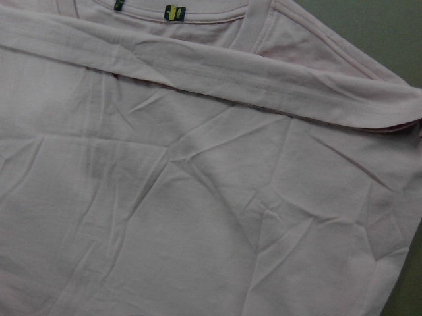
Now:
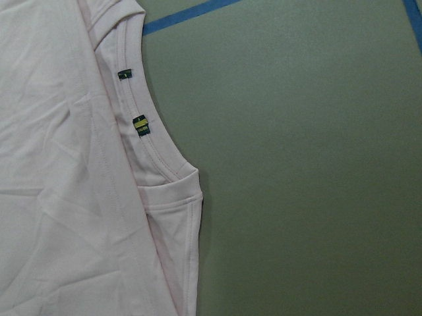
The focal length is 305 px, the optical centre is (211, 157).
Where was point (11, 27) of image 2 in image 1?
out of view
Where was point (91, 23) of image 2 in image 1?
out of view
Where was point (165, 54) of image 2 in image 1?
out of view
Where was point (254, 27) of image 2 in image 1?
out of view
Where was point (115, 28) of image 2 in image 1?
out of view
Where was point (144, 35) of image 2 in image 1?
out of view
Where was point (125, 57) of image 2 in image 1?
out of view
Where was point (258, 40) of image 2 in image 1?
out of view
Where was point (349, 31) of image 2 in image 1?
out of view
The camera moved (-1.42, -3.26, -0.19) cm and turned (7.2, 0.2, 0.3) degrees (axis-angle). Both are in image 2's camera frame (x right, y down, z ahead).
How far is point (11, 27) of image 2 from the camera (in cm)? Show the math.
Same point in image 1: out of view, so can't triangulate
Estimated depth ~ 30.0 cm
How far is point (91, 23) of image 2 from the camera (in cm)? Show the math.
Same point in image 1: out of view, so can't triangulate
Estimated depth ~ 28.2 cm
